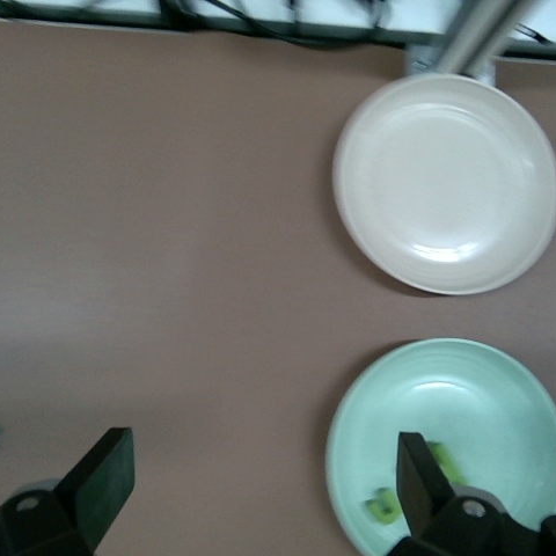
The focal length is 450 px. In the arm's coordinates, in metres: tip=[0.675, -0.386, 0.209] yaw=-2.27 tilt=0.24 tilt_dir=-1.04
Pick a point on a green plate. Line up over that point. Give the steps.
Green plate: pixel (459, 393)
Spot straight below the gripper: (262, 394)
Gap right in the picture: about 0.167 m
Gap up in the picture: about -0.002 m
Picture right, in the arm's axes = (cos(yaw), sin(yaw)) = (cos(-2.27), sin(-2.27)) = (-0.644, -0.765)
Picture up, in the arm's axes = (-sin(yaw), cos(yaw)) = (0.765, -0.644)
Move = gap right * picture right + gap up * picture up = 0.167 * (-0.644, -0.765) + (-0.002) * (0.765, -0.644) = (-0.109, -0.126) m
New position = tip + move = (0.675, -0.386) + (-0.109, -0.126) = (0.566, -0.512) m
Length of the move = sqrt((-0.109)^2 + (-0.126)^2) = 0.167 m
Lined up before moving (within 0.02 m)? 0.167 >= 0.02, so no
